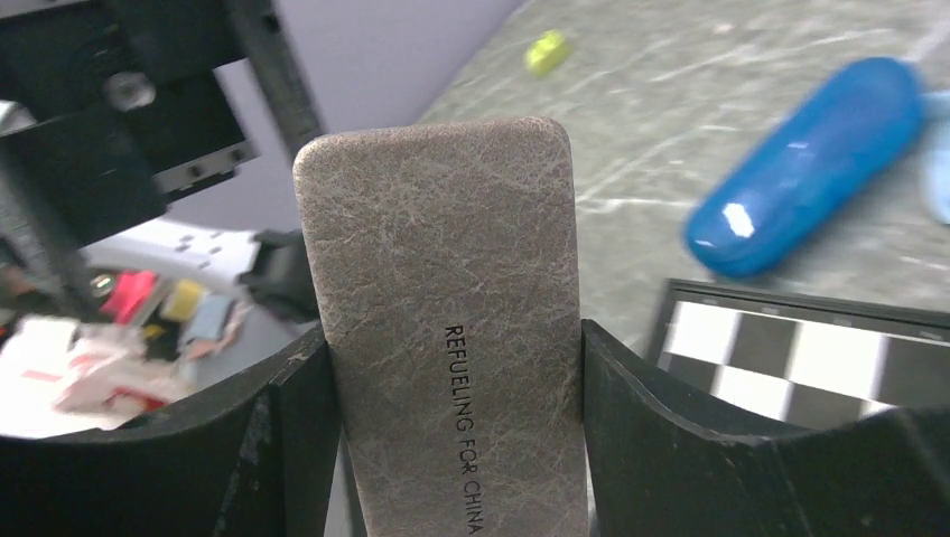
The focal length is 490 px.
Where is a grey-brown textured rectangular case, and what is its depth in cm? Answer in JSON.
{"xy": [437, 201], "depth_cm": 11.3}
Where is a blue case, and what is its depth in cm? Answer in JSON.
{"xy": [853, 129], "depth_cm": 28.3}
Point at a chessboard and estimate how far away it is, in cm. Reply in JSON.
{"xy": [812, 360], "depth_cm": 26.3}
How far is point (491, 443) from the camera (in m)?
0.127
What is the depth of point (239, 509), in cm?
7.3
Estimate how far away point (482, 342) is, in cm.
12.1
